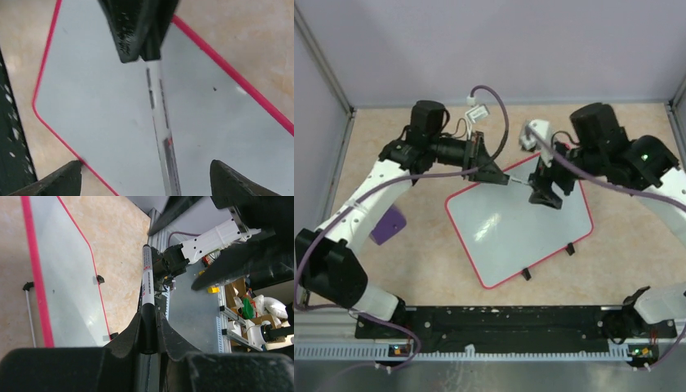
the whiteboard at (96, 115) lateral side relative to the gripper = Left.
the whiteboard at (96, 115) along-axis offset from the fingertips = 156 millimeters.
